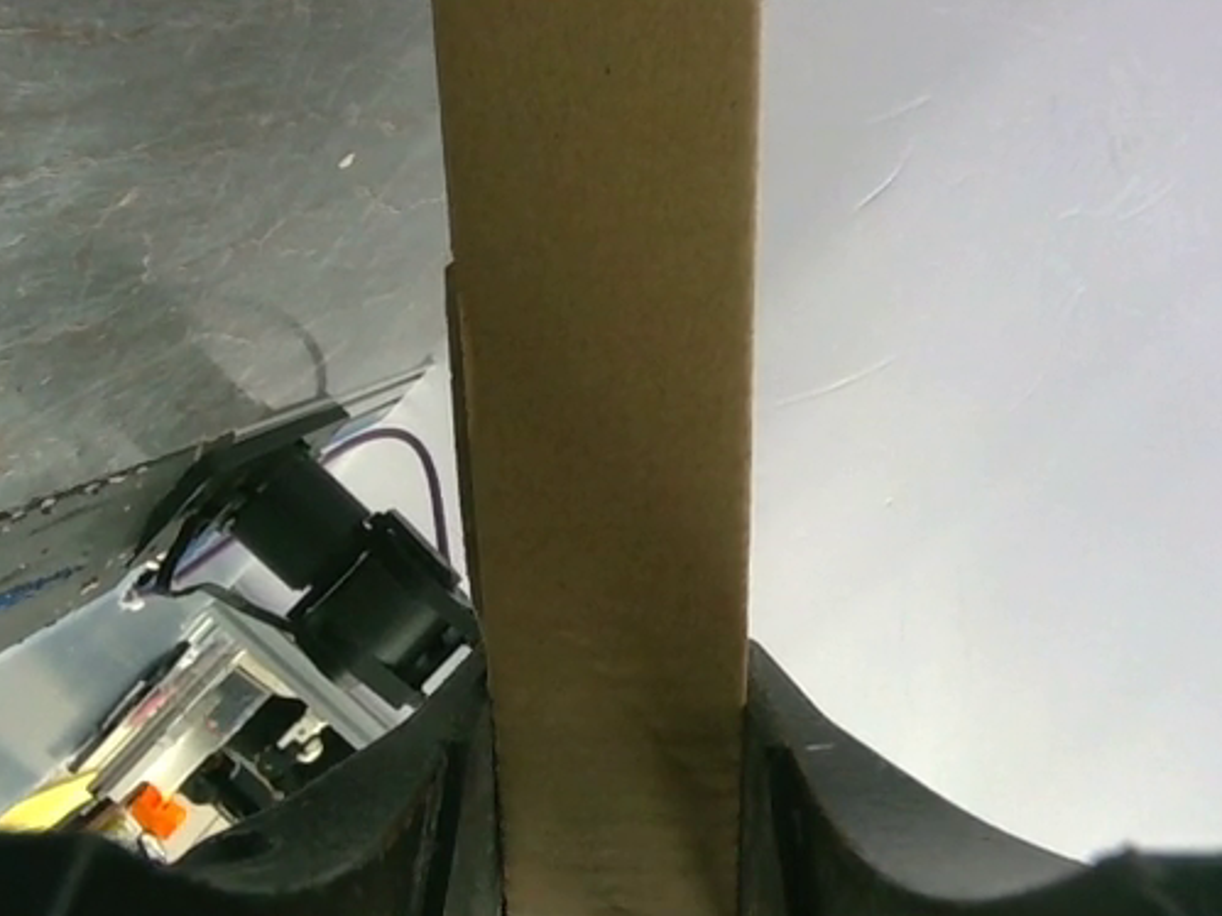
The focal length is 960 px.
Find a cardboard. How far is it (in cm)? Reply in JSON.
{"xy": [598, 52], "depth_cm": 9.0}
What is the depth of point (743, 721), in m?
0.116
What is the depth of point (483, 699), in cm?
11.6
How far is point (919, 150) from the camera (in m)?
0.749
